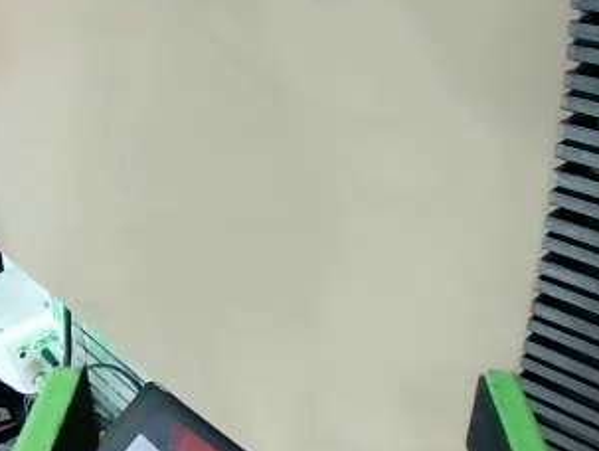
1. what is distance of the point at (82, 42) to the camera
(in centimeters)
Depth: 45.9 centimeters.
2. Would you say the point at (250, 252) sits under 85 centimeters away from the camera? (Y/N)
Y
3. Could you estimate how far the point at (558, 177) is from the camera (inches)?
Its depth is about 8.6 inches.
